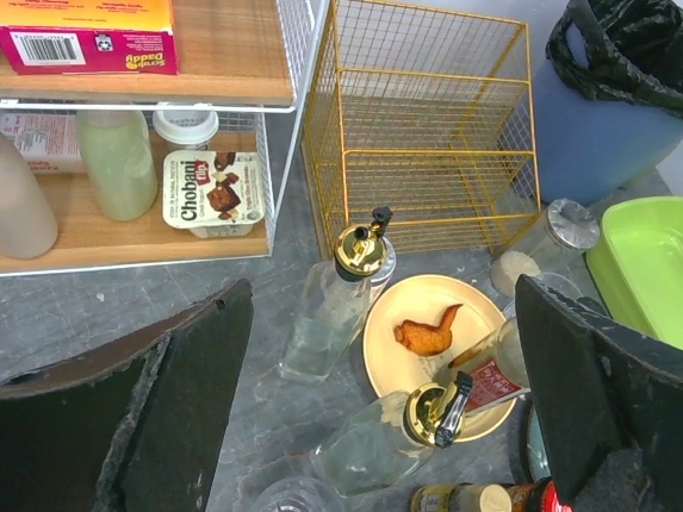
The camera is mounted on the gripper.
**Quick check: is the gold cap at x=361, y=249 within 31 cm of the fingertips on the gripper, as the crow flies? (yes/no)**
yes

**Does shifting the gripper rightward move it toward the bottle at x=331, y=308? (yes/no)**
no

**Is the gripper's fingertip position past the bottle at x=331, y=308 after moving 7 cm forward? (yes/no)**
no

